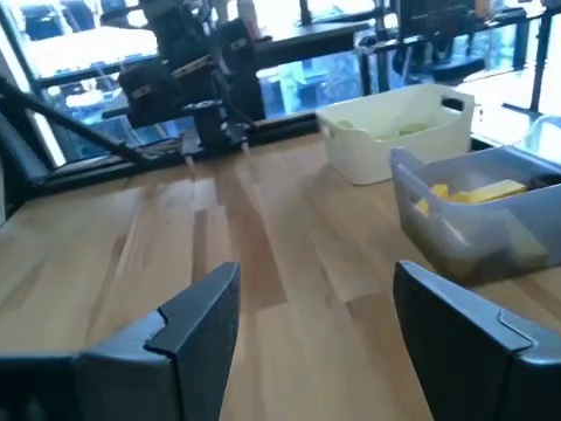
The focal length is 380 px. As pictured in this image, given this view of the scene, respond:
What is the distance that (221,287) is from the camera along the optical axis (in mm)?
86

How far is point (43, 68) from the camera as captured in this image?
297.5 cm

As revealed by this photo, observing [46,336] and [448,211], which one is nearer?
[448,211]

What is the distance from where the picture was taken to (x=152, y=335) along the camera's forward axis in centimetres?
6.4

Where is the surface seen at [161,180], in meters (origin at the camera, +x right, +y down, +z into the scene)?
(-0.208, -0.052, 0.667)

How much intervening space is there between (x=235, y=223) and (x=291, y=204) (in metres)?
0.079

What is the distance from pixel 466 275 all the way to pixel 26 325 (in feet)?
1.343

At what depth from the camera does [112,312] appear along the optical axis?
36.4 cm

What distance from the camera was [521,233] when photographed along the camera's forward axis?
0.283 meters

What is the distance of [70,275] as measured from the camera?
438 mm

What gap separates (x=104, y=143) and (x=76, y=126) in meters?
0.052

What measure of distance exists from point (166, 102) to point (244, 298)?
319 mm

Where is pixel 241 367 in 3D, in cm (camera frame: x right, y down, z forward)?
(-2.9, 11.7, 28.3)

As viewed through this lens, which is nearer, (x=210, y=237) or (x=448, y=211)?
(x=448, y=211)

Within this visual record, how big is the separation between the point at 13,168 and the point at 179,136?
29.9 cm

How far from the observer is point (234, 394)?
0.861 feet

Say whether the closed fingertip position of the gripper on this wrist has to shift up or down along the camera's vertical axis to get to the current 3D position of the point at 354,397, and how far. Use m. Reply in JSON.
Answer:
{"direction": "down", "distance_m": 0.103}

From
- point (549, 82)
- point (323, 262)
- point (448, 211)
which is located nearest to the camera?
point (448, 211)

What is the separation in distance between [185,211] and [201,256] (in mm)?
134

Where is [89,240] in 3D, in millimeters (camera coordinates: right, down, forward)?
(-257, 40, 510)

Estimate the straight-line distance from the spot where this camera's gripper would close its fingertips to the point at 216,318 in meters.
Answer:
0.039

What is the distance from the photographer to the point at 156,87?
51.6 centimetres

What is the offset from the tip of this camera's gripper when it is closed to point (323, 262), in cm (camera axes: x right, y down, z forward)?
(3.1, 3.3, 27.0)

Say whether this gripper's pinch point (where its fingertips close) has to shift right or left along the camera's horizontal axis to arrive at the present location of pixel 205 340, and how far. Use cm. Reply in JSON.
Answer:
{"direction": "left", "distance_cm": 2.6}

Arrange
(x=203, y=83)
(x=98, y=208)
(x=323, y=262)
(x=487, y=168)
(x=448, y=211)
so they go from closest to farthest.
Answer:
(x=448, y=211), (x=323, y=262), (x=487, y=168), (x=203, y=83), (x=98, y=208)

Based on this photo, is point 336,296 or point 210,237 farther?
point 210,237

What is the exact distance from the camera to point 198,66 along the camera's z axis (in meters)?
0.518
